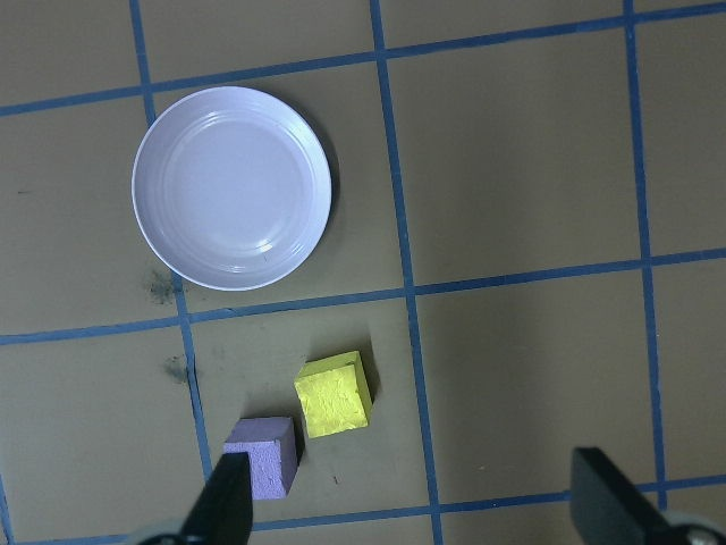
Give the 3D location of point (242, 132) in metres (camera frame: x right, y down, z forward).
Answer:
(-0.129, -0.138, 0.531)

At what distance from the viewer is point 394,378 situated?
55.5cm

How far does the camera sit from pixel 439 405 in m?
0.555

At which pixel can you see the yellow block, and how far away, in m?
(334,396), 0.500 m

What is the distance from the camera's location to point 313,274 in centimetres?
54.7

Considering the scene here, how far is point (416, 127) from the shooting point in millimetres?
528

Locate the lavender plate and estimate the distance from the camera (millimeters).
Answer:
[231,189], 538 millimeters

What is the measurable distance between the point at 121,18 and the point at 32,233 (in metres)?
0.242

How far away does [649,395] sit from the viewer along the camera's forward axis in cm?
54.4

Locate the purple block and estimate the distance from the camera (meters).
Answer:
[264,457], 0.502 meters

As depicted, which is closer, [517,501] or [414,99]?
[414,99]

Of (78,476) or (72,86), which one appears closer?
(72,86)

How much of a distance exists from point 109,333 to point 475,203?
41.1 cm

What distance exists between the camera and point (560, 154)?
0.525m

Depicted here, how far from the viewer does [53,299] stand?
56.2 cm

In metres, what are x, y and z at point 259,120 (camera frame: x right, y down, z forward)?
(-0.111, -0.149, 0.526)

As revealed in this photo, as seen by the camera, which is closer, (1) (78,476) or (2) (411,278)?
(2) (411,278)

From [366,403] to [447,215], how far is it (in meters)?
0.206

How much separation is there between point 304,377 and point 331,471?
5.35 inches

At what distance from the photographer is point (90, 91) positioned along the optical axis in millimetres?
539
